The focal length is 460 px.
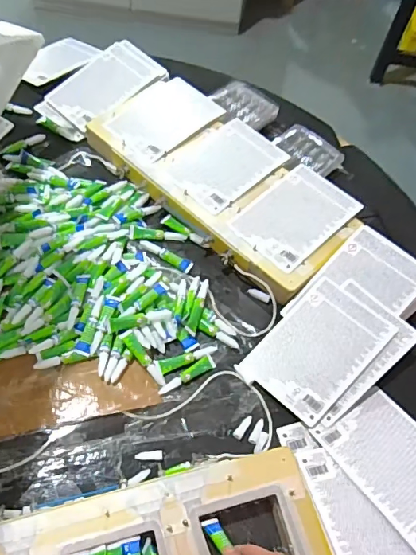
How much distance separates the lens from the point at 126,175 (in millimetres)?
730

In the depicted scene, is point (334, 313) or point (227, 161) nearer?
point (334, 313)

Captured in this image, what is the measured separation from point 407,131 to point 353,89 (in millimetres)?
303

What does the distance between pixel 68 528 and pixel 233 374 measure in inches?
10.48

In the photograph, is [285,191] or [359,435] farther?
[285,191]

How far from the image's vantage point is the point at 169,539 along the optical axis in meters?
0.43

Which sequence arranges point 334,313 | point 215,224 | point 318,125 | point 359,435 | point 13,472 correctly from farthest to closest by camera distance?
point 318,125 > point 215,224 > point 334,313 > point 359,435 > point 13,472

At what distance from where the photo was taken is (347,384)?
0.56 m

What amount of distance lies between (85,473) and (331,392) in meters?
0.31

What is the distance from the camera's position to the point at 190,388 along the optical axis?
0.56m

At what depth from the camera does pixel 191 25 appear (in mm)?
2474

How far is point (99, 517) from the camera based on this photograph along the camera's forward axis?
1.428 feet

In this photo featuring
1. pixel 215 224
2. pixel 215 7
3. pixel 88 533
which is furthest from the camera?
pixel 215 7

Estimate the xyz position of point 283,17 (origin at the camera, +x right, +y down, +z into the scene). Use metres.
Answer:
(0.363, -1.279, 2.582)

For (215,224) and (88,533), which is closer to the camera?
(88,533)

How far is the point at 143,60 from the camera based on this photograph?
0.85 m

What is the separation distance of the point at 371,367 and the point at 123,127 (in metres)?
0.51

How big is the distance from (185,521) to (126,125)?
1.939ft

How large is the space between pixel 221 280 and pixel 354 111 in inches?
71.34

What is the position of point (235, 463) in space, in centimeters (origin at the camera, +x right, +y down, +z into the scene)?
(3.1, 20.6, 49.0)

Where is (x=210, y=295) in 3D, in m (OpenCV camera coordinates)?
(0.002, 0.027, 0.640)

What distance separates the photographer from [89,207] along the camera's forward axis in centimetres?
68.0

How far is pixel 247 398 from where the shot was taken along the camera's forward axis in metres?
0.57
